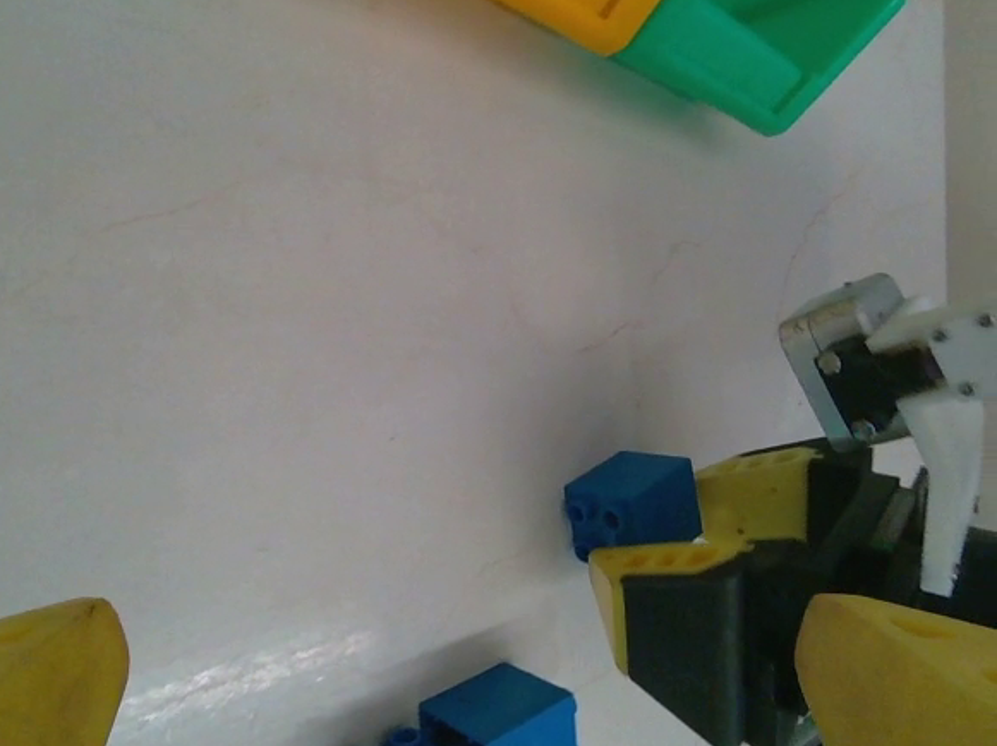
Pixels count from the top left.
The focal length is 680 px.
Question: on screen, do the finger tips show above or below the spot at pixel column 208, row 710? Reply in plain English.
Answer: The finger tips appear above the spot at pixel column 208, row 710 in the shot.

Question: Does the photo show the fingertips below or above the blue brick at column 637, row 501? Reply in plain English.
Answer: The fingertips appear below the blue brick at column 637, row 501 in the photo.

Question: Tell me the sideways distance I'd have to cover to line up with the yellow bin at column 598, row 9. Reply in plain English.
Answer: The TCP must translate sideways to align with the yellow bin, by 4.5 centimetres right.

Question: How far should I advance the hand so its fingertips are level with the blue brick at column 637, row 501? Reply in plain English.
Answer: Counting only the direction the gripper points, the blue brick at column 637, row 501 is ahead of the jaw tips by 12.2 centimetres.

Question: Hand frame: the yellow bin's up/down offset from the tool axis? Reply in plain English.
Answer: To bring the jaws onto the yellow bin vertically in the wrist view, the gripper should travel 8.6 centimetres up.

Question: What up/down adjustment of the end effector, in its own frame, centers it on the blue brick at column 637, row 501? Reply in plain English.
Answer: The gripper's vertical error to the blue brick at column 637, row 501, expressed in its own frame, is 6.6 centimetres down.

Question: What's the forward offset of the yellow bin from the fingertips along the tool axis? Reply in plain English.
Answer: Along the tool axis, the yellow bin sits beyond the tool tip by 17.4 centimetres.

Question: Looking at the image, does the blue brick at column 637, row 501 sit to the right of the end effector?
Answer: Yes.

